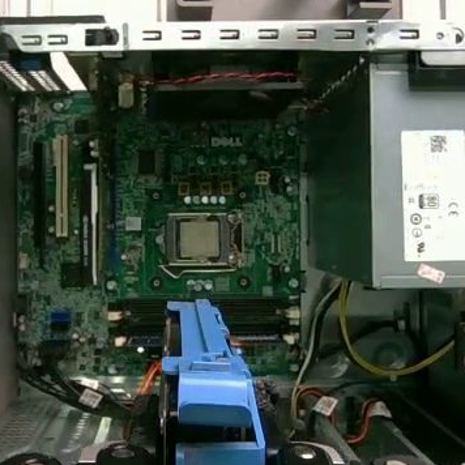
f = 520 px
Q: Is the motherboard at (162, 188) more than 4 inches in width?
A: yes
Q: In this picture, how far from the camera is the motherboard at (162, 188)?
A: 447 millimetres
